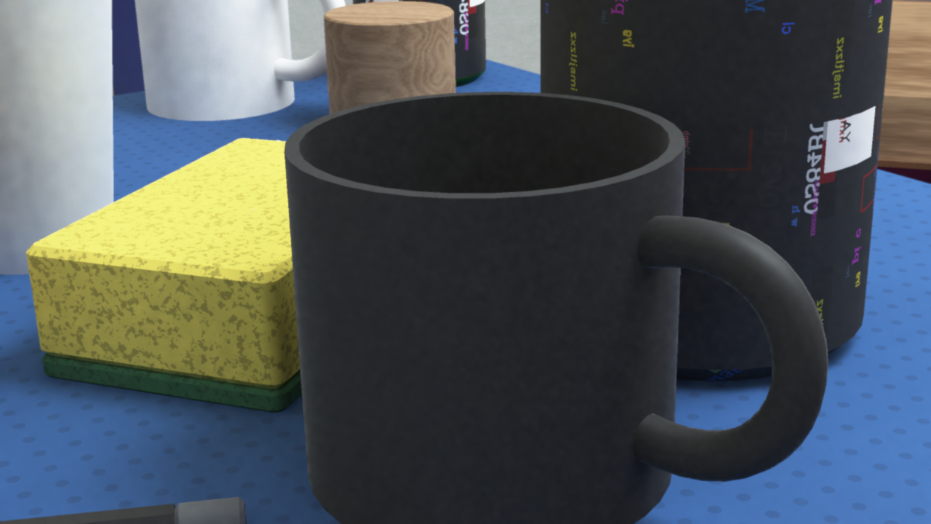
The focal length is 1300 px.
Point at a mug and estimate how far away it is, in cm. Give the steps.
Pixel: (517, 313)
Edge pixels: (297, 326), (806, 288)
Apparent span = √((806 − 297)² + (326 − 288)²) = 510 px
Real span ≈ 10.2 cm
Distance = focal length × real span / apparent span = 1300 × 10.2 / 510 = 26.0 cm
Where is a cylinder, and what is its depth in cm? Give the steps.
Pixel: (388, 52)
Edge pixels: (326, 59), (454, 51)
Apparent span = √((454 − 326)² + (59 − 51)²) = 128 px
Real span ≈ 5.4 cm
Distance = focal length × real span / apparent span = 1300 × 5.4 / 128 = 54.8 cm
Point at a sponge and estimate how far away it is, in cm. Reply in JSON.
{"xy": [179, 286], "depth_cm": 31.6}
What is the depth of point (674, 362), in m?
0.274
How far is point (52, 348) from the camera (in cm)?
33.7
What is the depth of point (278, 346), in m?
0.314
